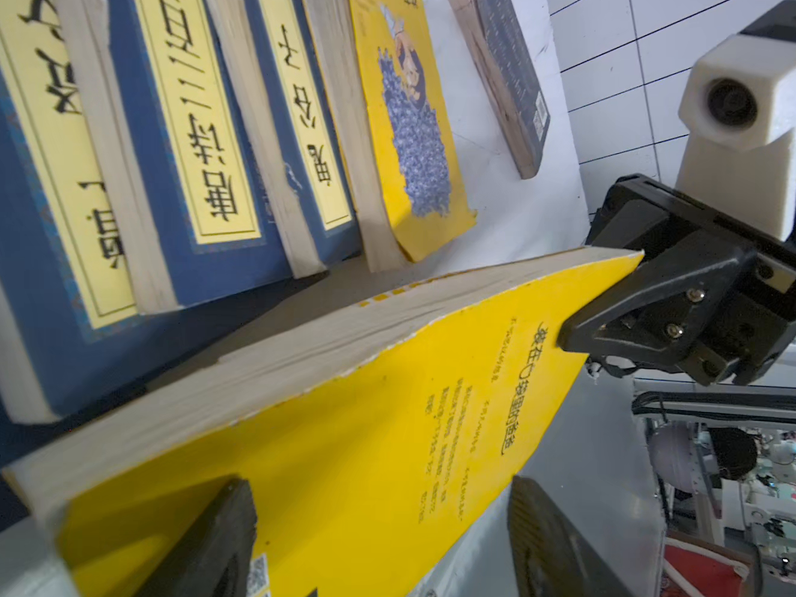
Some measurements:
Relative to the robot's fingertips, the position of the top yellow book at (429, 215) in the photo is higher.
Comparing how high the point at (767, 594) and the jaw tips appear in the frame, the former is lower.
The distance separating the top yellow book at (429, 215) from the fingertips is 0.15m.
